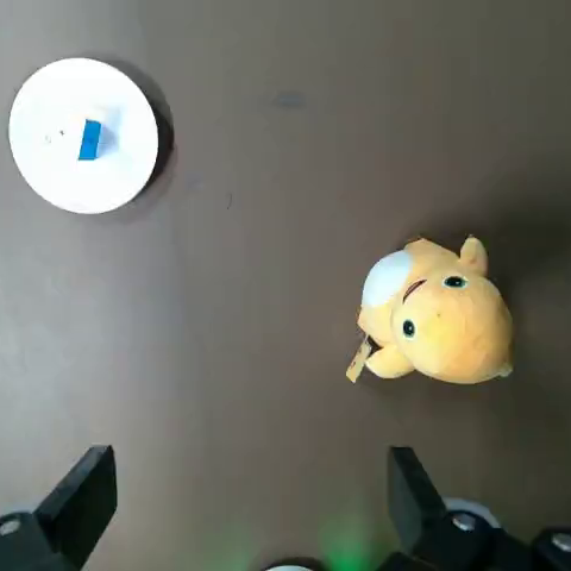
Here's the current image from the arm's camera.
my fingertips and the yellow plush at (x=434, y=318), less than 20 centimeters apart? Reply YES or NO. NO
